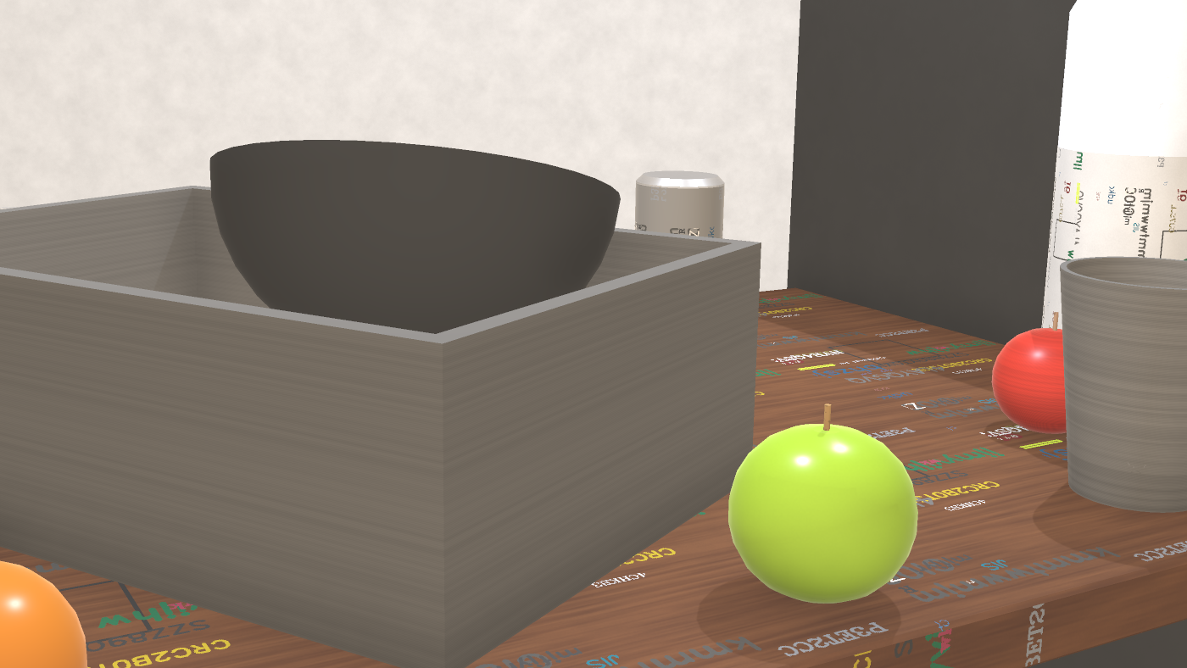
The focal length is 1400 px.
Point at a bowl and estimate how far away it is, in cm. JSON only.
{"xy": [406, 230], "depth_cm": 56.6}
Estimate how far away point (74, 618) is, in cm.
42.0
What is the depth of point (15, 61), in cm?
314.6
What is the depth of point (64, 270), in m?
0.78
